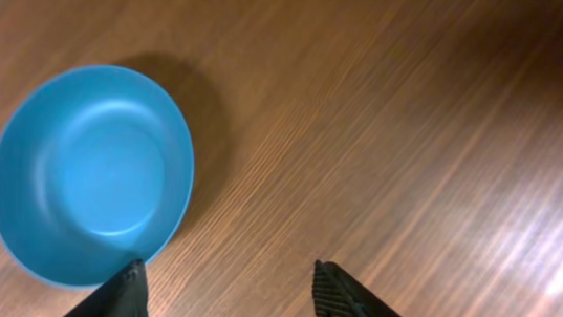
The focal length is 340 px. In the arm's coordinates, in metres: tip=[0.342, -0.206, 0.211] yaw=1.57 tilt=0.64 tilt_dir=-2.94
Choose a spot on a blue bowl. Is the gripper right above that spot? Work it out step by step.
Blue bowl: pixel (91, 171)
Where the gripper would land: (275, 238)
Offset right in the picture ~ -0.188 m
Offset up in the picture ~ 0.063 m
Picture right, in the arm's axes = (cos(yaw), sin(yaw)) = (cos(1.57), sin(1.57)) = (0.001, 1.000)
Picture up, in the arm's axes = (-sin(yaw), cos(yaw)) = (-1.000, 0.001)
Move = offset right * picture right + offset up * picture up = -0.188 * (0.001, 1.000) + 0.063 * (-1.000, 0.001) = (-0.063, -0.188) m
New position = tip + move = (0.342, -0.206) + (-0.063, -0.188) = (0.279, -0.394) m
Distance to move = sqrt((-0.063)**2 + (-0.188)**2) = 0.198 m
Lined up (within 0.02 m)? 0.198 >= 0.02, so no
